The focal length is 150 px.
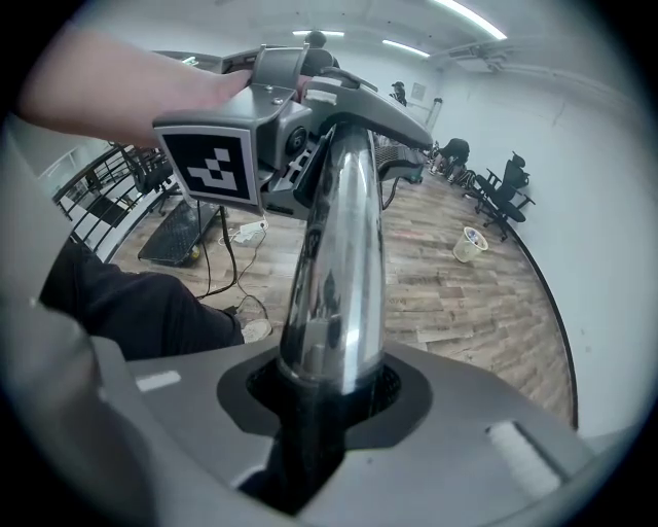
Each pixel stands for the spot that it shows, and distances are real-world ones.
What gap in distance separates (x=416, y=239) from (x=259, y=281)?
4.514 feet

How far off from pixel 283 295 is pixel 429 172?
11.806 feet

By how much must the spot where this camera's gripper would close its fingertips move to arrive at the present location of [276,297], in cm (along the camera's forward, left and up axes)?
(79.3, 32.1, -18.6)

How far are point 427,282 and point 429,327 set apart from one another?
35.1cm

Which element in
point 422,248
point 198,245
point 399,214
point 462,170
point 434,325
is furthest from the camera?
point 462,170

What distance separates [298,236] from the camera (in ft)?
3.998

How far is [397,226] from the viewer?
1429 millimetres

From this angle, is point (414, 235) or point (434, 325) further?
point (414, 235)

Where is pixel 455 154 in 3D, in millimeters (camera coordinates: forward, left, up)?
(2265, -2541, 2093)

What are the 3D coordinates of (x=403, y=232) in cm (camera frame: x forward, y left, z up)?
(139.1, -70.1, 25.3)

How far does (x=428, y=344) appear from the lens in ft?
2.604

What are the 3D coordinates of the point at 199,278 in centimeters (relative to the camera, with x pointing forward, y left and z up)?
(90.4, 91.7, -14.0)

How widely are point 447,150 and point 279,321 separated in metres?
3.983

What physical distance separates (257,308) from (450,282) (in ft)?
4.727

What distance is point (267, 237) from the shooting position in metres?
1.183

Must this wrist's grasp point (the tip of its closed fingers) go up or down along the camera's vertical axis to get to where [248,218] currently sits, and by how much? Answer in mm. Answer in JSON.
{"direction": "up", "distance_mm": 416}

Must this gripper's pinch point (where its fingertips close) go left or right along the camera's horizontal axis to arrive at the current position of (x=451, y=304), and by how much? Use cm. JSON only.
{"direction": "right", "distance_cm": 91.6}

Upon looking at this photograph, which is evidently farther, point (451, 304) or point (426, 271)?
point (426, 271)

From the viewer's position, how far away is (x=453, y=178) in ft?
8.441

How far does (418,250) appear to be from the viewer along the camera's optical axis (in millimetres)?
1264

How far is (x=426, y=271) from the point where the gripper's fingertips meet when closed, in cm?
128.6

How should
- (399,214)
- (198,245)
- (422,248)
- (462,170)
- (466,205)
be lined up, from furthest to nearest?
(462,170), (466,205), (399,214), (422,248), (198,245)

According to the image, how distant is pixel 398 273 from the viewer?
3.607ft

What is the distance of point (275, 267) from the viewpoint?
3.373ft

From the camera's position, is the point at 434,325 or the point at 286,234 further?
the point at 286,234

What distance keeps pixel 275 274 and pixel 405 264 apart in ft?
3.213

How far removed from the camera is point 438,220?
159.3 cm
